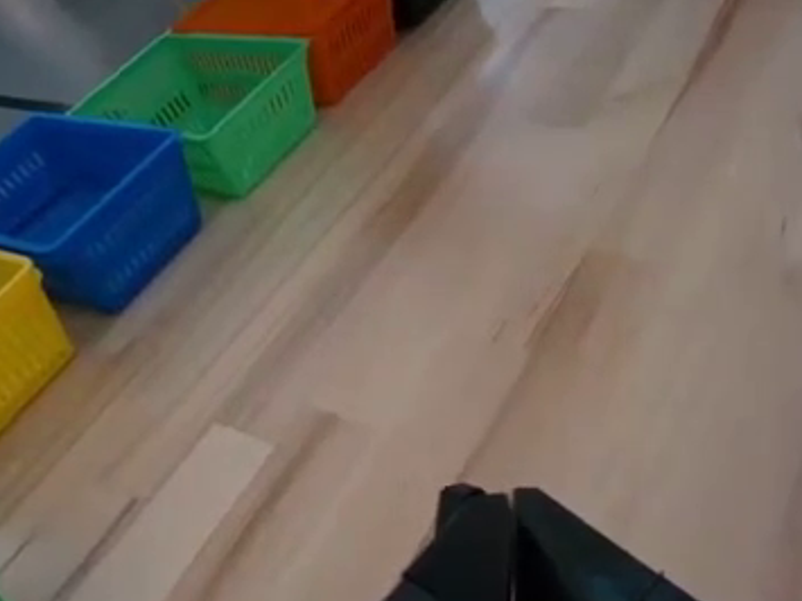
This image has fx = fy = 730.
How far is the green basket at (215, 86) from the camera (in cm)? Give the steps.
True size ≈ 18.5 cm
Edge pixels: (73, 108), (312, 119)
Apparent size = √((312 − 73)² + (119 − 108)²) = 239 px
Distance = focal length × true size ÷ apparent size = 730 × 18.5 ÷ 239 = 56.5 cm
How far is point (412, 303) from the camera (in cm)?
40.2
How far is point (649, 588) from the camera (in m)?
0.073
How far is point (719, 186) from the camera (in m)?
0.413
